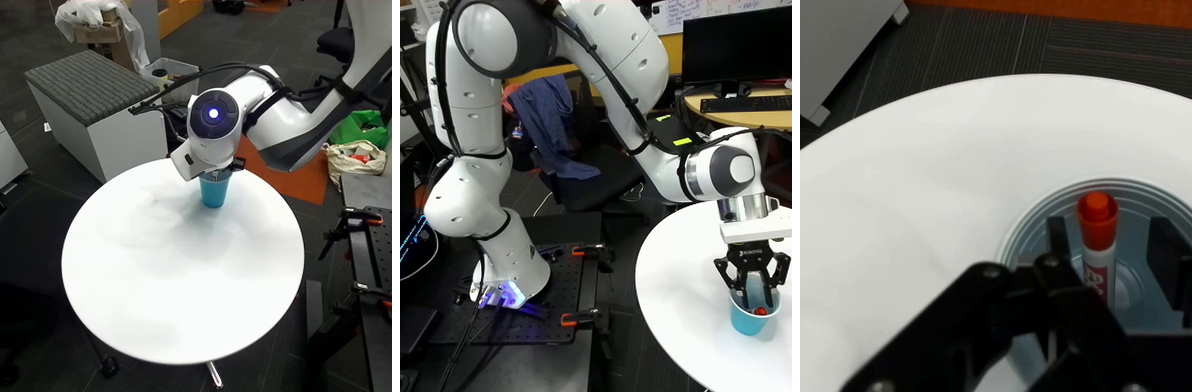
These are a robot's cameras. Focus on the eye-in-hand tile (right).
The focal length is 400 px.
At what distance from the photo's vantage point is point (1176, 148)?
279 millimetres

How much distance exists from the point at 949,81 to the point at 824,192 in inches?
36.28

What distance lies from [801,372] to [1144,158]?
281 millimetres

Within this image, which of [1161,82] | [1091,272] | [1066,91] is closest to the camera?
[1091,272]

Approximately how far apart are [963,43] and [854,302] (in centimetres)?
106.1

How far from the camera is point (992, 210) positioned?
0.295 metres

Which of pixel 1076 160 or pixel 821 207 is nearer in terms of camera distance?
pixel 1076 160

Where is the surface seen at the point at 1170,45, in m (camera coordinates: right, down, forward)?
(0.490, -0.423, 1.084)

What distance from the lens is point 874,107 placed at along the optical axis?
3.938ft

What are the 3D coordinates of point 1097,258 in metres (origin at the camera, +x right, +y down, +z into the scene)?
(0.048, 0.029, 0.183)

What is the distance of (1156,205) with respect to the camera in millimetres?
165

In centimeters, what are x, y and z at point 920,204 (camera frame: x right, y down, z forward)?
(-5.6, 0.6, 30.6)

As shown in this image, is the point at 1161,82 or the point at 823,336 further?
the point at 1161,82

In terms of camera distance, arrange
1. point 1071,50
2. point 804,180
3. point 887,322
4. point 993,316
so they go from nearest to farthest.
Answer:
point 993,316
point 887,322
point 804,180
point 1071,50

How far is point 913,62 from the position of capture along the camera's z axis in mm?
1224

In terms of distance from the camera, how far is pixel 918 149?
318 millimetres

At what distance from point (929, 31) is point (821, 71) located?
34.4 cm

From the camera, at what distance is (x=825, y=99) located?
114.7cm

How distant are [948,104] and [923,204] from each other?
0.271 ft

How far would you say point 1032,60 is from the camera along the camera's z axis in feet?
3.784

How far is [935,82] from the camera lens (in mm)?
1189

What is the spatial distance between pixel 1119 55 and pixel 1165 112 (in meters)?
0.912
